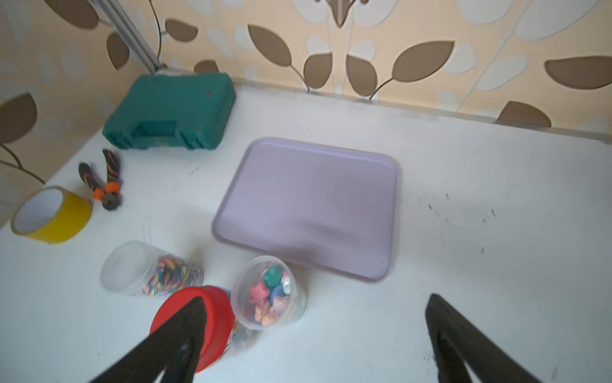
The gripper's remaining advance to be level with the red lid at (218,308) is 0.079 metres.
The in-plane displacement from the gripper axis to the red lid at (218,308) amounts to 0.095 metres left and 0.110 metres down.
